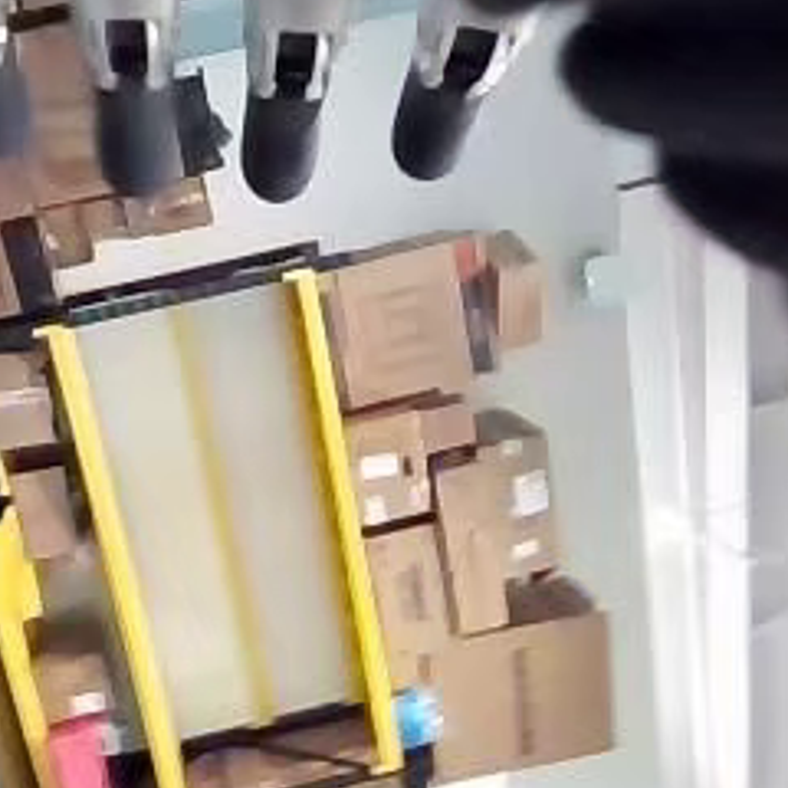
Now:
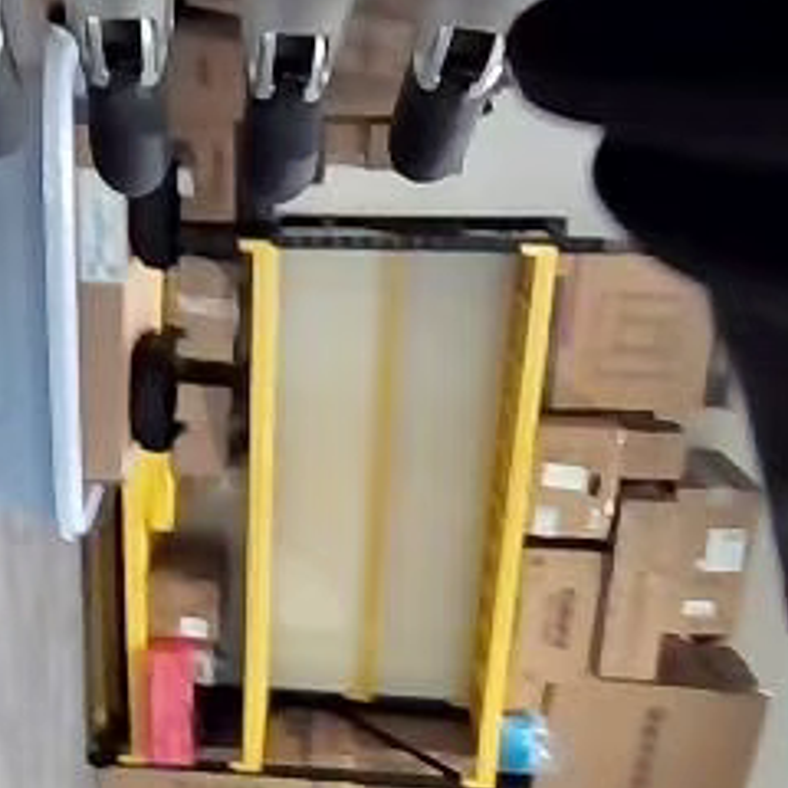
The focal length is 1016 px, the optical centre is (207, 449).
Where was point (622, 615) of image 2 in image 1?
[464, 575]
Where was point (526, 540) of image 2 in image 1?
[365, 532]
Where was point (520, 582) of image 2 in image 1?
[371, 572]
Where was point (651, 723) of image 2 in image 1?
[519, 664]
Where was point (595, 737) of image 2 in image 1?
[476, 691]
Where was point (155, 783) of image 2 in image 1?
out of view
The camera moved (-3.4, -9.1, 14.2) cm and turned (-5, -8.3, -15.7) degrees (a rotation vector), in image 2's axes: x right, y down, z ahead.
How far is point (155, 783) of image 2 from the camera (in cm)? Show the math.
Match in image 1: out of view, so can't triangulate
Estimated depth: about 313.7 cm
